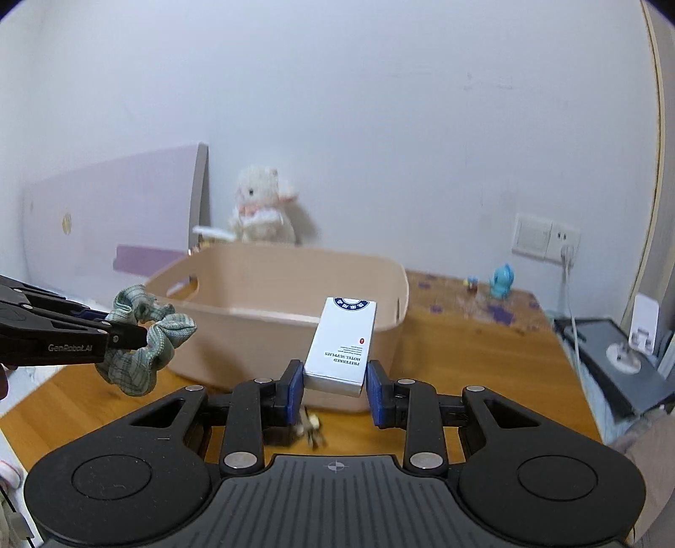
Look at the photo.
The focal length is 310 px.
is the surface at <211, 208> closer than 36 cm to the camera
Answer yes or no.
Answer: No
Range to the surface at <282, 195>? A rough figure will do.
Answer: About 65 cm
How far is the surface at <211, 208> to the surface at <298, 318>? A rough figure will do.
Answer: About 51 cm
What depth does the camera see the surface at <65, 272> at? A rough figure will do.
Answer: About 100 cm
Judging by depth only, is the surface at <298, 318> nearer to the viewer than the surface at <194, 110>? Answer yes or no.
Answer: Yes
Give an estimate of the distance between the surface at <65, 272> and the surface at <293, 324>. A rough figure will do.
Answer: About 136 cm
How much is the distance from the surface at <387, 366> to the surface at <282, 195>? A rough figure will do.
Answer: About 48 cm
